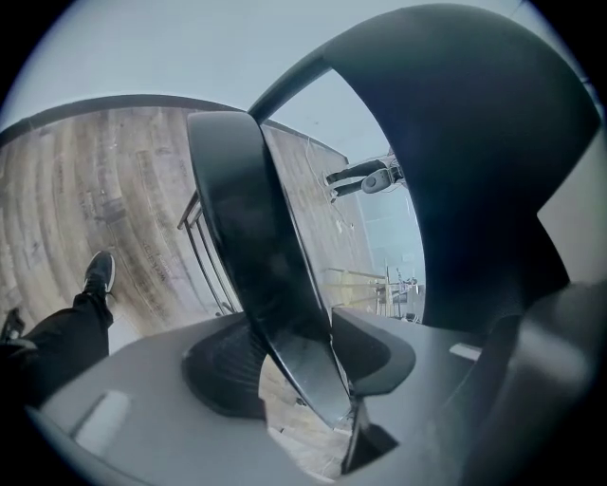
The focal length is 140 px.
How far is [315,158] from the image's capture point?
2081 millimetres

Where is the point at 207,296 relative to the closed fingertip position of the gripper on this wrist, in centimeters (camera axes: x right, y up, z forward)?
(-47.4, -23.2, 49.8)

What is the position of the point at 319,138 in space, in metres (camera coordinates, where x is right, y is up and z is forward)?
(0.274, 1.583, 1.977)

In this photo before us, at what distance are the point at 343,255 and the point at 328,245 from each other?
2.086 feet

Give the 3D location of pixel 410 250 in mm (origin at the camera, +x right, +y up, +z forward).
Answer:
(3727, -384, 4250)

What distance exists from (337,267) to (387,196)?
3471mm

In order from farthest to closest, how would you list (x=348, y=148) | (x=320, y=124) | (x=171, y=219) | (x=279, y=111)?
(x=348, y=148) → (x=320, y=124) → (x=279, y=111) → (x=171, y=219)

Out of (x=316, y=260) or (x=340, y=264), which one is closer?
(x=316, y=260)

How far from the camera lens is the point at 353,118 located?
1.503 meters

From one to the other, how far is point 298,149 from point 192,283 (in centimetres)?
177.6

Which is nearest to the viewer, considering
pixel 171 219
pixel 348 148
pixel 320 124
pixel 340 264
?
pixel 171 219

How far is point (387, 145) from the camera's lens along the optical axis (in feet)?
11.326

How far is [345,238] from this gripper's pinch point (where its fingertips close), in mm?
2707

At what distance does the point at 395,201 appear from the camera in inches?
157.91

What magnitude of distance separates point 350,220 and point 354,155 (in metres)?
2.289

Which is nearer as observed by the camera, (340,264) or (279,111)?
(279,111)

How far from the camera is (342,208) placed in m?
2.882

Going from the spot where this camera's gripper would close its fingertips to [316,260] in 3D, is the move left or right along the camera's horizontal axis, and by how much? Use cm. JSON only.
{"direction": "right", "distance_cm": 15.6}

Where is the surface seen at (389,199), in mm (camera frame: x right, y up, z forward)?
(2799, 1253, 4098)

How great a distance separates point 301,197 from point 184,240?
1.199 meters

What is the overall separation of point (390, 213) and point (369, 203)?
75.4 cm

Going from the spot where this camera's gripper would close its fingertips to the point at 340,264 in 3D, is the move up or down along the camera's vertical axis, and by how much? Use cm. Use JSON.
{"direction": "down", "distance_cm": 35.8}

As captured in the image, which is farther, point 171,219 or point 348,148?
point 348,148

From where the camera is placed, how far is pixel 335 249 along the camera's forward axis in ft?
7.006

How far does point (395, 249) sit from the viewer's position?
4.487 metres

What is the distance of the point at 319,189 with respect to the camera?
1989 millimetres

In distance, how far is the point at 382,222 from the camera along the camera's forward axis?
4.431 m
